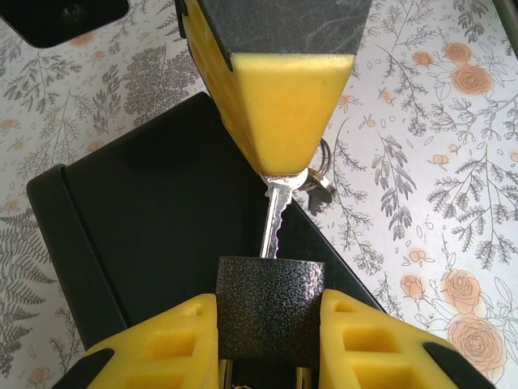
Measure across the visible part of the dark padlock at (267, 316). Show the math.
Physical size ~ 2.6 cm
Edges: (265, 359), (272, 258)
Size in the image = sqrt((272 - 265)**2 + (359 - 258)**2) = 101 px
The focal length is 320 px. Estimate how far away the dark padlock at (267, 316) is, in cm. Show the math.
Depth = focal length * physical size / size in the image = 320 * 2.6 / 101 = 8.2 cm
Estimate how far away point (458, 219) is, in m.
0.28
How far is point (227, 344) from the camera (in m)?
0.08
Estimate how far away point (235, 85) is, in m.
0.09
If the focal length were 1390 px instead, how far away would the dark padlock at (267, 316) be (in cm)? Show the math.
Depth = focal length * physical size / size in the image = 1390 * 2.6 / 101 = 35.8 cm
